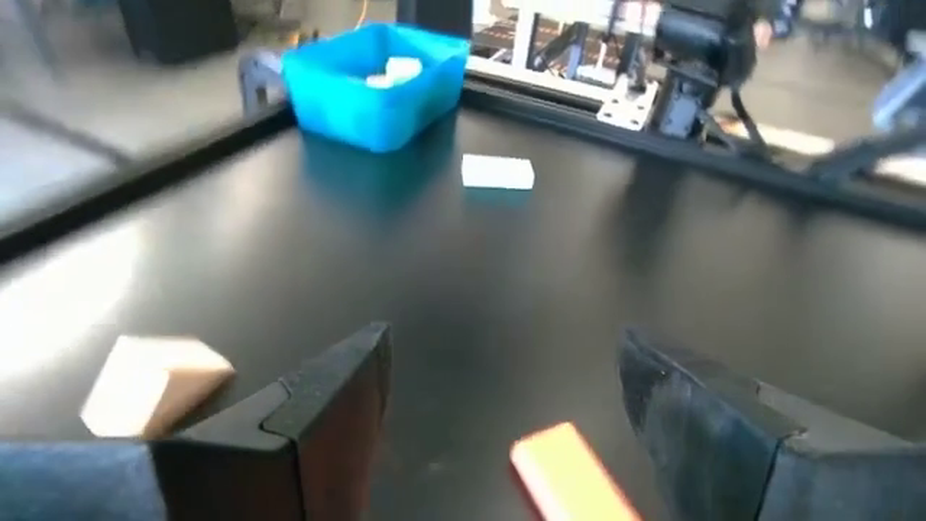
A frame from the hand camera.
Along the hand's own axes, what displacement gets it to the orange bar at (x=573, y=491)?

Measured from the fingertips in the end effector's frame, the orange bar at (x=573, y=491) lies 3.5 centimetres to the right, 10.1 centimetres down and 5.5 centimetres forward.

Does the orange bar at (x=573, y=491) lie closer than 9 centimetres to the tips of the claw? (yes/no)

no

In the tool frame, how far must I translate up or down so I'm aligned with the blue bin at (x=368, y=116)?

In the gripper frame, the vertical correction needed to align with the blue bin at (x=368, y=116) is 3.7 centimetres up.

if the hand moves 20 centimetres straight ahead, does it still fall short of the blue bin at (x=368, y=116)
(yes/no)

yes

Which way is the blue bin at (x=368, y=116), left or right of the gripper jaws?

Relative to the end effector, the blue bin at (x=368, y=116) falls on the left.

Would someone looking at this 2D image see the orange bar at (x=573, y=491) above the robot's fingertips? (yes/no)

No.

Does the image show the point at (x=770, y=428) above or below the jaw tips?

In the image, the point at (x=770, y=428) is below the jaw tips.

